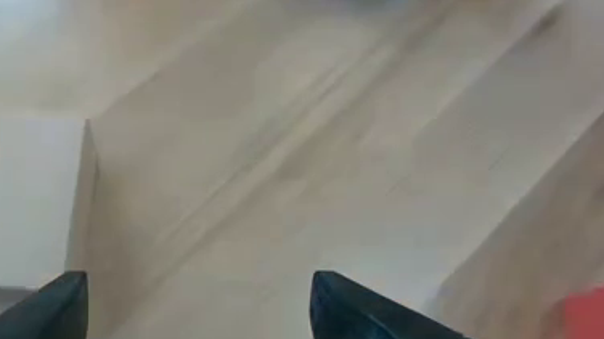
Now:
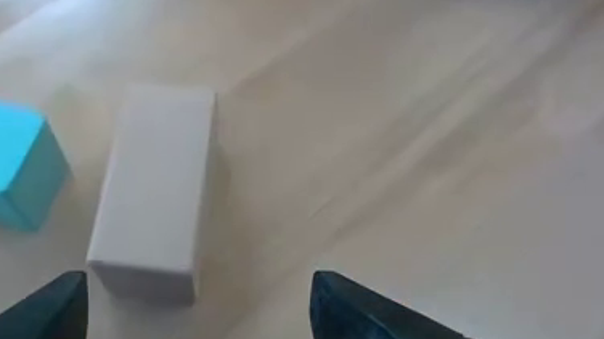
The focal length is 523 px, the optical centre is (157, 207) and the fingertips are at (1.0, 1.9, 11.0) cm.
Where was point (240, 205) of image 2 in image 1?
[118, 217]
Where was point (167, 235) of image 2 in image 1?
[41, 256]
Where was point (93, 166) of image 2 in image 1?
out of view
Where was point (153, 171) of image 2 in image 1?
[28, 197]
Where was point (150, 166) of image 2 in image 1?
[24, 193]
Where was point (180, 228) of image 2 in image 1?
[52, 250]
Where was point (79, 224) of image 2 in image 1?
out of view
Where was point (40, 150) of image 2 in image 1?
out of view
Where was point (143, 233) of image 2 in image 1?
[19, 257]
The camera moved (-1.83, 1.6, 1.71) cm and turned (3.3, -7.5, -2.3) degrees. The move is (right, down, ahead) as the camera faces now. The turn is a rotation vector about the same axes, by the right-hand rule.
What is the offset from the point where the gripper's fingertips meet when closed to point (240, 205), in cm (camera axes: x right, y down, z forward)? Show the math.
Same point in image 1: (118, 217)
Lens distortion: small
Corrected for the turn = (118, 217) rotated by (-3.3, 7.5, 2.3) degrees = (186, 247)
Shift in x = 186 - 240 = -54 px
Pixels from centre = 186 - 157 = 29 px
Depth = (focal length · move right - pixels from centre · move ahead) / shift = (523 · (-1.83) - 29 · 1.71) / (-54) = (-957.09 - 49.59) / (-54) = -1006.68 / (-54) = 18.6 cm
Right of the camera = (x - centre x) · depth / focal length = (240 - 157) · 18.6 / 523 = 3.0 cm
Down from the camera = (y - centre y) · depth / focal length = (205 - 207) · 18.6 / 523 = -0.1 cm
Offset = (right, down, depth) - fingertips = (3.0, -0.1, 18.6) - (1.0, 1.9, 11.0) = (2.0, -2.0, 7.6) cm
Between the fingers? no
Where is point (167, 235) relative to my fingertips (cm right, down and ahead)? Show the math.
Same point in image 1: (41, 256)
Lens distortion: small
Corrected for the turn = (41, 256) rotated by (-3.3, 7.5, 2.3) degrees = (108, 282)
Shift in x = 108 - 167 = -59 px
Pixels from centre = 108 - 157 = -49 px
Depth = (focal length · move right - pixels from centre · move ahead) / shift = (523 · (-1.83) - (-49) · 1.71) / (-59) = (-957.09 - (-83.79)) / (-59) = -873.3 / (-59) = 14.8 cm
Right of the camera = (x - centre x) · depth / focal length = (167 - 157) · 14.8 / 523 = 0.3 cm
Down from the camera = (y - centre y) · depth / focal length = (235 - 207) · 14.8 / 523 = 0.8 cm
Offset = (right, down, depth) - fingertips = (0.3, 0.8, 14.8) - (1.0, 1.9, 11.0) = (-0.7, -1.1, 3.8) cm
Between the fingers? no
